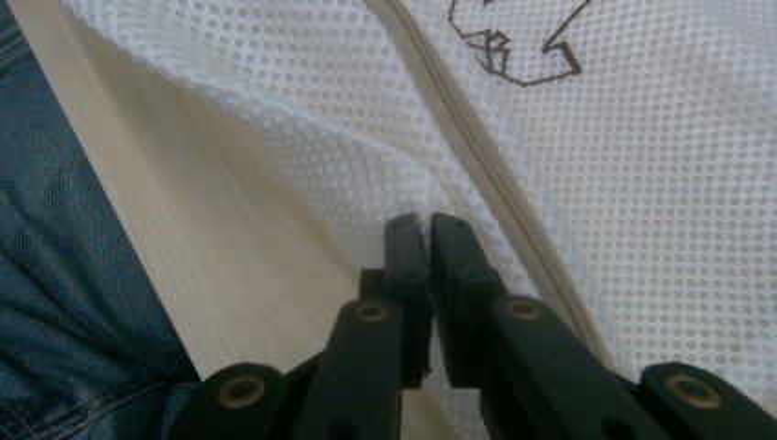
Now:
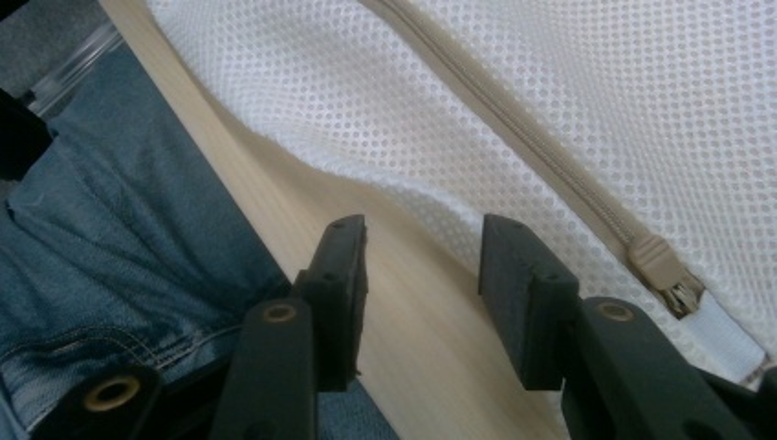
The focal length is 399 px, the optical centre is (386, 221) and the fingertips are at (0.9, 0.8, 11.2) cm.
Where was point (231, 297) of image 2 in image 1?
[149, 351]
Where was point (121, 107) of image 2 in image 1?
[32, 130]
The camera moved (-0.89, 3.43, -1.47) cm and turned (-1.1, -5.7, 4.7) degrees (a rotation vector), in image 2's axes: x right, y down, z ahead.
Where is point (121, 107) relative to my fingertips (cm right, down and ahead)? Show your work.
In image 1: (32, 130)
Lens distortion: small
Without the rotation = (32, 130) rotated by (1.1, 5.7, -4.7) degrees = (90, 155)
Parallax in y = 155 - 107 = 48 px
Pixels from centre = 155 - 221 = -66 px
Depth = (focal length × move down - pixels from centre × move ahead) / parallax = (399 × 3.43 - (-66) × (-1.47)) / 48 = (1368.57 - 97.02) / 48 = 1271.55 / 48 = 26.5 cm
Right of the camera ≈ -17.8 cm
Down from the camera ≈ -7.6 cm
From the fingertips = (right, down, depth) - fingertips = (-17.8, -7.6, 26.5) - (0.9, 0.8, 11.2) = (-18.7, -8.4, 15.3) cm
Between the fingers? no
